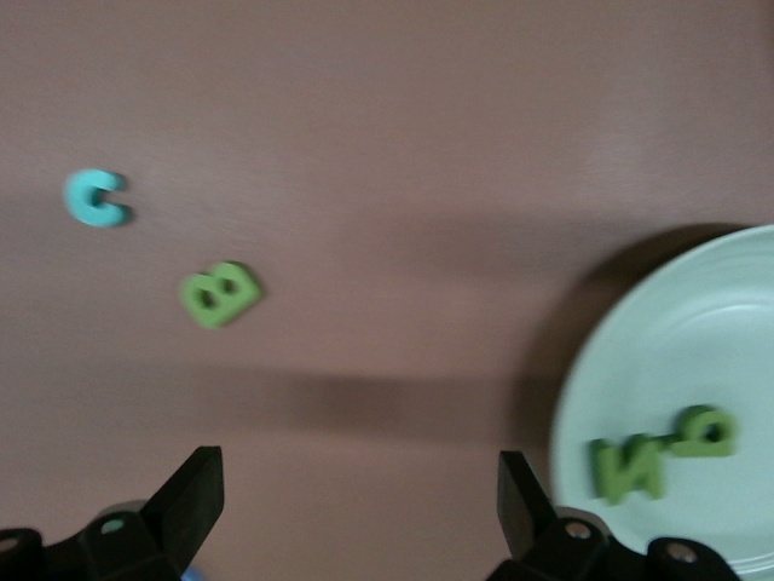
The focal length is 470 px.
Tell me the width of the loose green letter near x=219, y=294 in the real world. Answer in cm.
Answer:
2.4 centimeters.
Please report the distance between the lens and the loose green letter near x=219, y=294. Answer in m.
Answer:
0.214 meters.
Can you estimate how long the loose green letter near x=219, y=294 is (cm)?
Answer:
3.4 centimeters.
